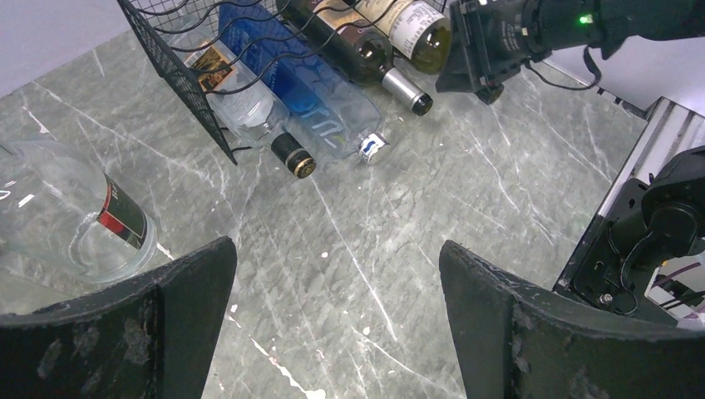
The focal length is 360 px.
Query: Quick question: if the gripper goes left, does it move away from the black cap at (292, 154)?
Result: no
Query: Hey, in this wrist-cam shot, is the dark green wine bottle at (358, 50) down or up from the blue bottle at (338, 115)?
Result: up
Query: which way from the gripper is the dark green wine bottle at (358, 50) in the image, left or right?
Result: right
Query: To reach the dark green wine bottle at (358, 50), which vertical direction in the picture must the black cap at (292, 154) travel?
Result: up
